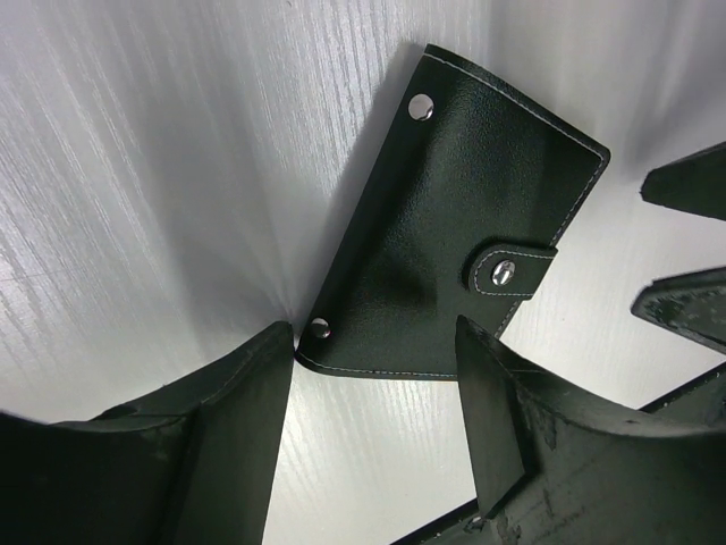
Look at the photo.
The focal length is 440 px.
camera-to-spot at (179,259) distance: 0.123 meters
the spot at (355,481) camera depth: 0.208 meters
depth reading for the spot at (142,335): 0.129 meters
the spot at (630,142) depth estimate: 0.174 meters
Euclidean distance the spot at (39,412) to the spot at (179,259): 0.062 meters
